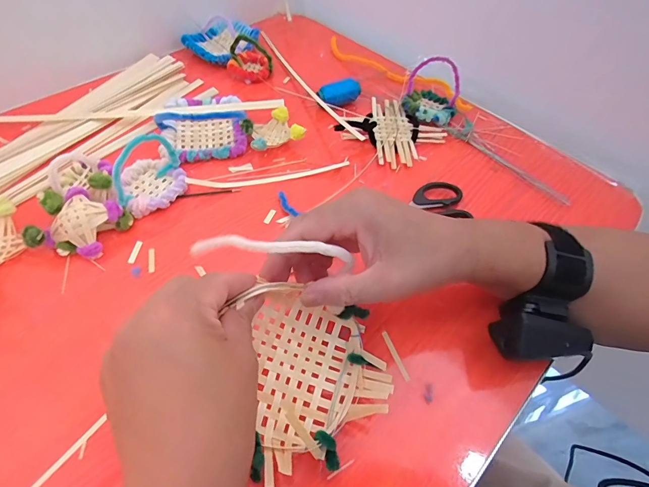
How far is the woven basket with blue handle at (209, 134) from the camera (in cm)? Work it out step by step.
Edges: (156, 124), (252, 122)
Real size ≈ 10.7 cm
Apparent size = √((252 − 156)² + (124 − 122)²) = 96 px
Focal length ≈ 370 px
Distance from the camera = focal length × real size ÷ apparent size = 370 × 10.7 ÷ 96 = 41.2 cm
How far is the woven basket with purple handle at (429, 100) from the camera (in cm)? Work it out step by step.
Edges: (436, 55), (437, 125)
Real size ≈ 8.5 cm
Apparent size = √((437 − 436)² + (125 − 55)²) = 70 px
Distance from the camera = focal length × real size ÷ apparent size = 370 × 8.5 ÷ 70 = 44.9 cm
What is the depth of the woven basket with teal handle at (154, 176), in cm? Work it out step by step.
Edges: (135, 137), (162, 209)
Real size ≈ 7.3 cm
Apparent size = √((162 − 135)² + (209 − 137)²) = 77 px
Distance from the camera = focal length × real size ÷ apparent size = 370 × 7.3 ÷ 77 = 35.1 cm
